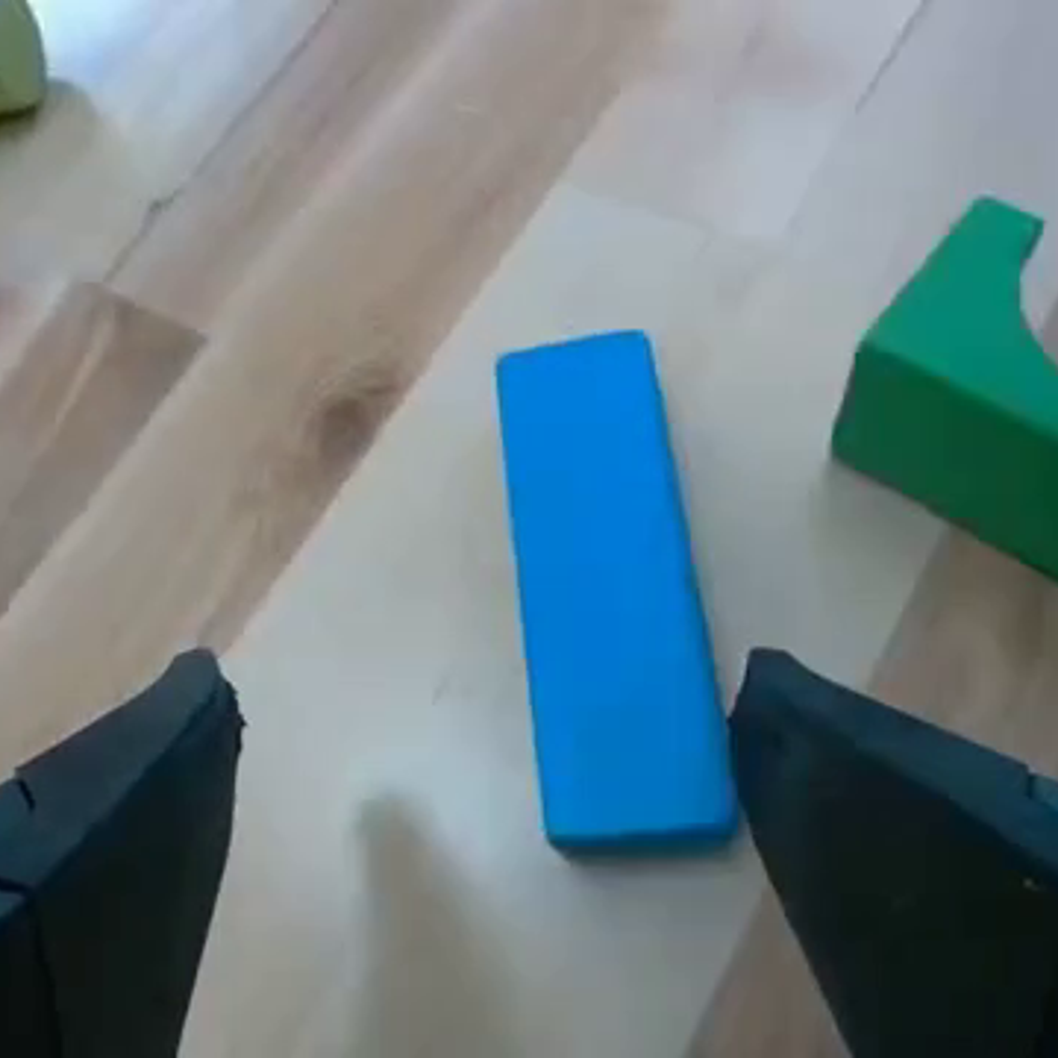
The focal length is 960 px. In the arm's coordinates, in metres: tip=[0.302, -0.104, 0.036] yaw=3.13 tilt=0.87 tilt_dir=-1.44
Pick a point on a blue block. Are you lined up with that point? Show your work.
Blue block: at (615, 645)
Going straight down, the gripper lands at: (502, 783)
Error right in the image ≈ 0.017 m
Error up in the image ≈ 0.015 m
Image right, in the arm's axes = (cos(yaw), sin(yaw)) = (cos(3.13), sin(3.13)) = (-1.000, 0.012)
Image up, in the arm's axes = (-sin(yaw), cos(yaw)) = (-0.012, -1.000)
Move = error right * image right + error up * image up = 0.017 * (-1.000, 0.012) + 0.015 * (-0.012, -1.000) = (-0.017, -0.015) m
Goal = tip + move = (0.302, -0.104) + (-0.017, -0.015) = (0.285, -0.119) m
Distance to move = sqrt((-0.017)^2 + (-0.015)^2) = 0.023 m
Lined up (within 0.02 m)? 0.023 >= 0.02, so no
